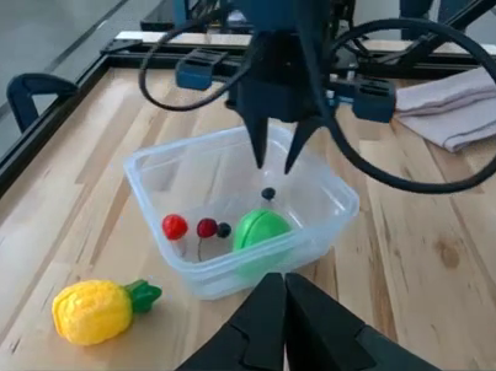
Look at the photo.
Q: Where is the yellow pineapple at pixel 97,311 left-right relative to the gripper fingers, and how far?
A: left 125 millimetres
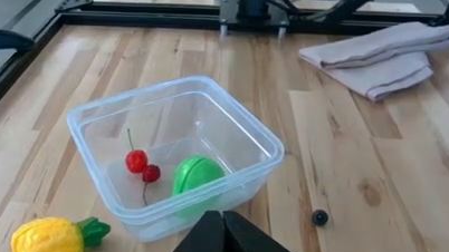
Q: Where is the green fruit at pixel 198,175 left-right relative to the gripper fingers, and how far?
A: left 8 millimetres
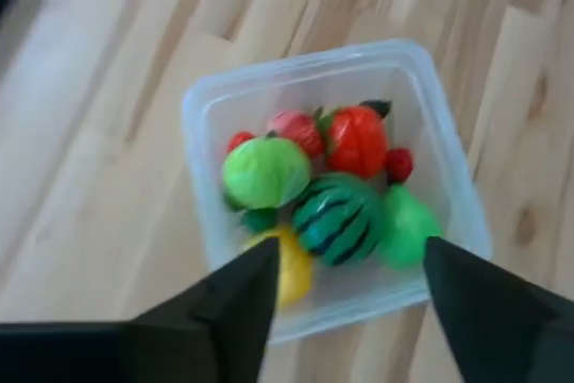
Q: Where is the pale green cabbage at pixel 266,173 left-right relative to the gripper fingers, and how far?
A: left 47 millimetres
